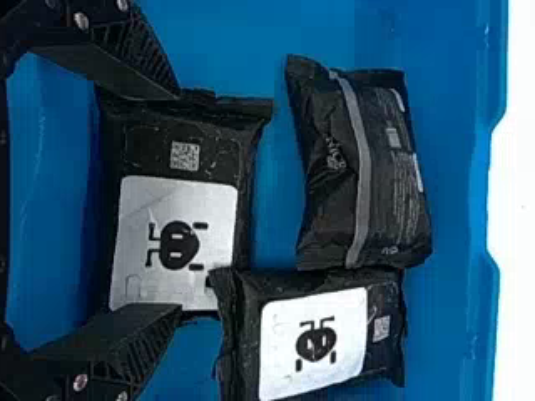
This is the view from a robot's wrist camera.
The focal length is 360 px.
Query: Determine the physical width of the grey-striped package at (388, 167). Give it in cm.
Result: It measures about 7.1 cm.
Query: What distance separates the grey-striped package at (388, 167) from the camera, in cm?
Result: 21.6 cm or so.
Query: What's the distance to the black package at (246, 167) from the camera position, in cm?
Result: Depth: 19.9 cm.
